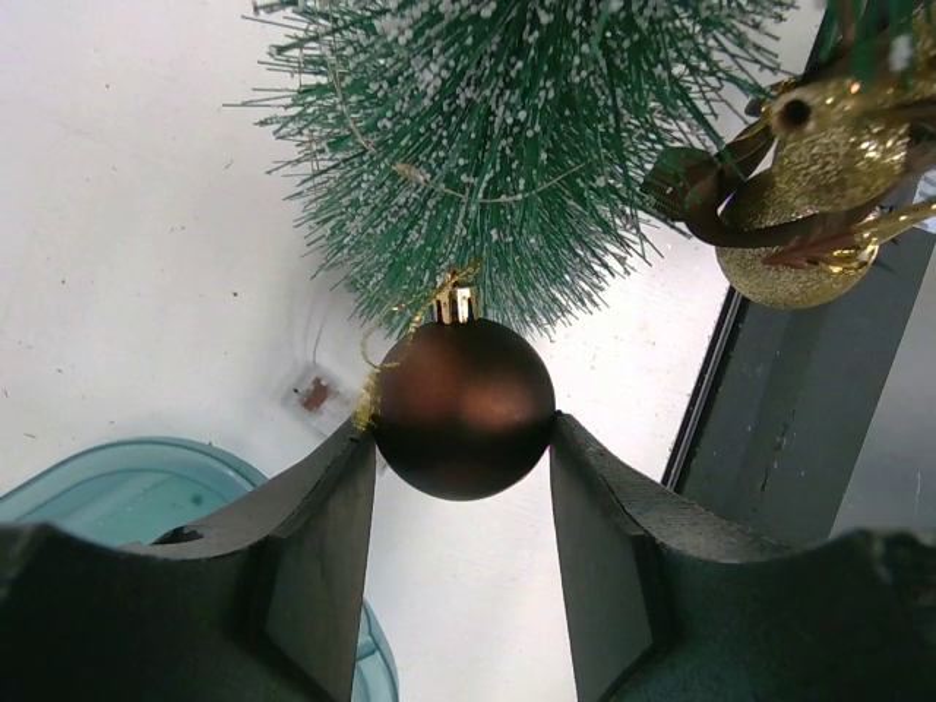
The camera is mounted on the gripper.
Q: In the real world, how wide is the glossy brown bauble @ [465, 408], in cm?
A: 4.5 centimetres
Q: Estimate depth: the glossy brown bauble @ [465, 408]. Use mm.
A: 130 millimetres
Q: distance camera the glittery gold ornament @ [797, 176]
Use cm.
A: 11.7 centimetres
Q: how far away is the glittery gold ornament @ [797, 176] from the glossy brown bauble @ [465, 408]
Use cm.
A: 8.5 centimetres
